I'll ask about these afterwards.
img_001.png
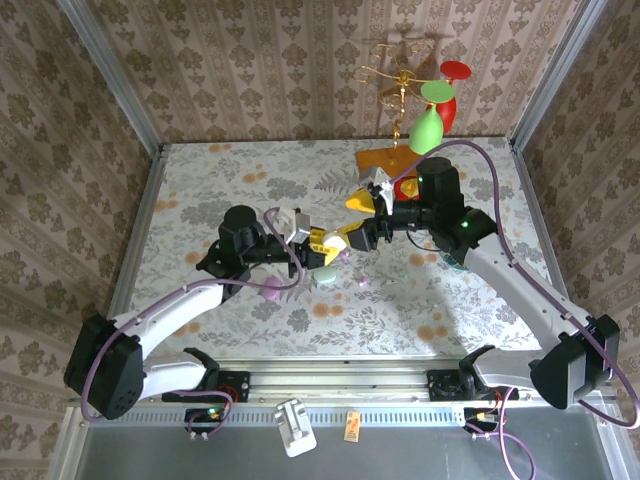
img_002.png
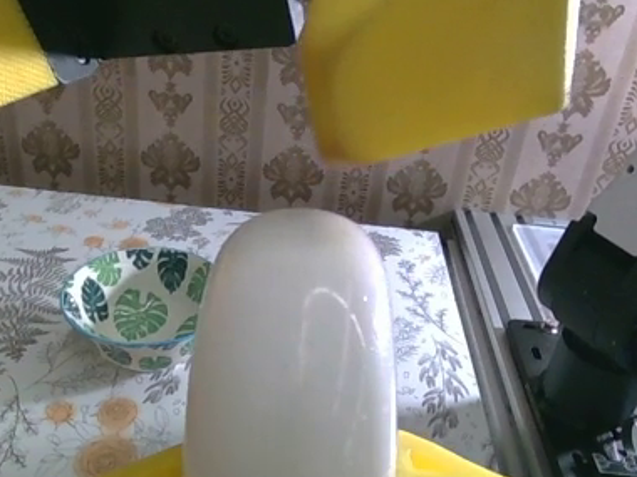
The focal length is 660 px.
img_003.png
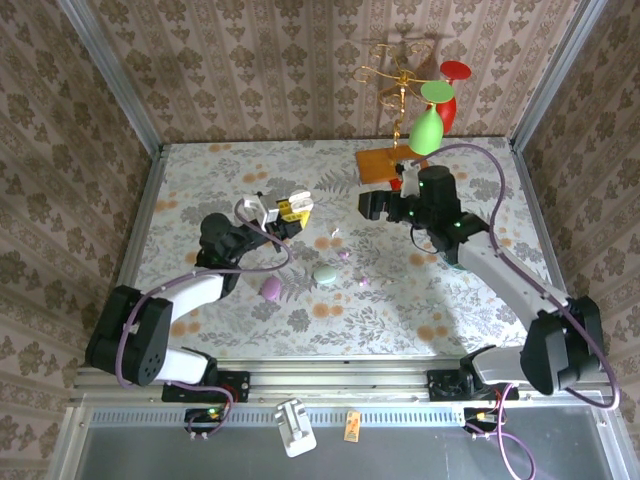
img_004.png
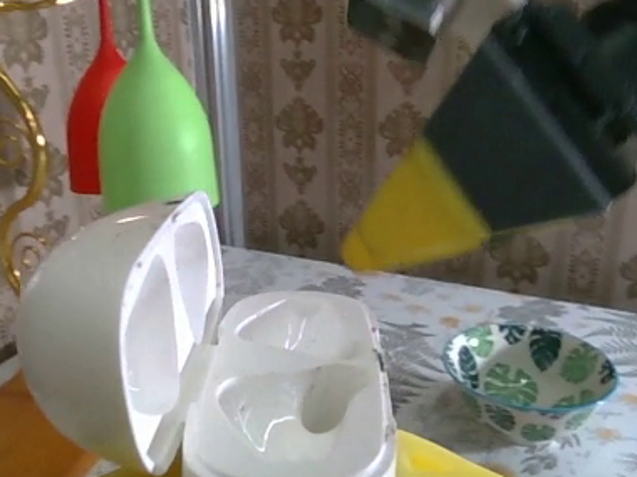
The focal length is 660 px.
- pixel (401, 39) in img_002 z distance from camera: 0.064 m
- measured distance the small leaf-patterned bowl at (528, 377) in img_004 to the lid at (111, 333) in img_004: 0.526 m
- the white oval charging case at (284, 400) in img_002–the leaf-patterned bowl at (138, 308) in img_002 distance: 0.483 m
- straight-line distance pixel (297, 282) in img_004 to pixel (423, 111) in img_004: 0.247 m
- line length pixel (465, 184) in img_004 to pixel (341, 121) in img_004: 0.642 m
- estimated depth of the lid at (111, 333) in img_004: 0.058 m
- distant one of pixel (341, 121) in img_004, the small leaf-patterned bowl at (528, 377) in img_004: pixel (341, 121) in img_004
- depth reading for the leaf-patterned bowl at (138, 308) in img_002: 0.517 m
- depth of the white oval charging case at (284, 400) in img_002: 0.057 m
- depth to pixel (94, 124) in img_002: 0.721 m
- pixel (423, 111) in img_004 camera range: 0.768 m
